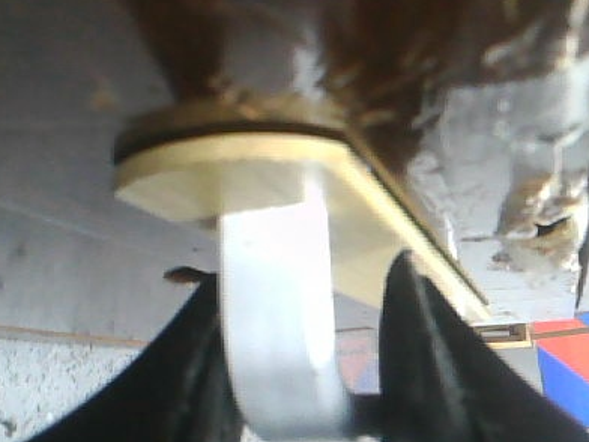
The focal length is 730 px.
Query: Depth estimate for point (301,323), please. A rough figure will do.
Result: Approx. 94 mm
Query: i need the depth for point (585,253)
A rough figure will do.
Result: Approx. 178 mm
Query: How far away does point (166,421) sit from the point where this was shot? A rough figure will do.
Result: Approx. 78 mm
